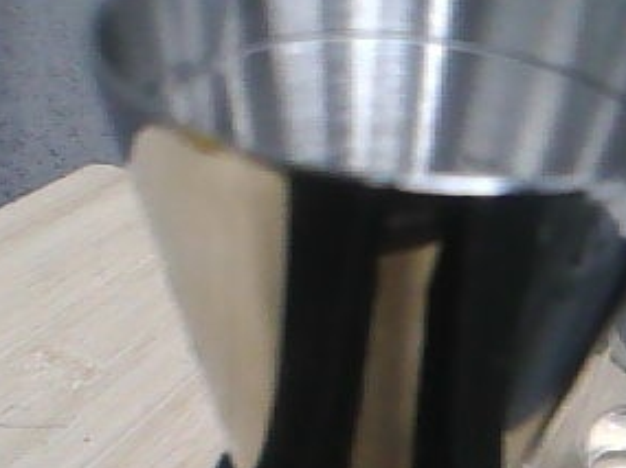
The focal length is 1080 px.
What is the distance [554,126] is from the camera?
0.108 m

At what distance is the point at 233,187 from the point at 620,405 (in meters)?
0.196

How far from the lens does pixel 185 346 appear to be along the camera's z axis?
11.74 inches

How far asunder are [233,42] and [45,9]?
0.502 meters

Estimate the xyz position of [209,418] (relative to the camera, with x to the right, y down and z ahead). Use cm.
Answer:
(-2.6, 4.6, 27.3)

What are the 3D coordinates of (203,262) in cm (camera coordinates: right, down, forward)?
(-0.7, 0.2, 7.0)

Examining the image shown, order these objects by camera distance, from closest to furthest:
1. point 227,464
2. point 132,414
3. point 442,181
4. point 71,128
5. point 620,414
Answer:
point 442,181, point 227,464, point 620,414, point 132,414, point 71,128

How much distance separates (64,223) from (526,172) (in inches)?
10.06

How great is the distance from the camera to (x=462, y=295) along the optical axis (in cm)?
6.3

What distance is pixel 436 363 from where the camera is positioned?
0.220ft

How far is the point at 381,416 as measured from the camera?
7.1 cm

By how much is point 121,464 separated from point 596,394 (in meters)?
0.111

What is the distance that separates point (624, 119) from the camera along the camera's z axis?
101 millimetres

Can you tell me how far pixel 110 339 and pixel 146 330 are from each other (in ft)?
0.034

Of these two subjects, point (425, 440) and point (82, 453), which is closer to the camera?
point (425, 440)

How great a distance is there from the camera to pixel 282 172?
6.0 centimetres

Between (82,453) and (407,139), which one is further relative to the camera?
(82,453)

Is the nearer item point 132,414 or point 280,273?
point 280,273

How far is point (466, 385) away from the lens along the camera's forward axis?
69 millimetres

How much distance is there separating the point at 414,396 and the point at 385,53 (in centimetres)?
5.0

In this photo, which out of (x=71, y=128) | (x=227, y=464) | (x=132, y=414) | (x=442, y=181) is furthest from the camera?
(x=71, y=128)

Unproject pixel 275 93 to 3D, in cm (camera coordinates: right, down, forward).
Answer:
(-0.4, -1.4, 10.6)

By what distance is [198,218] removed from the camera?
67mm
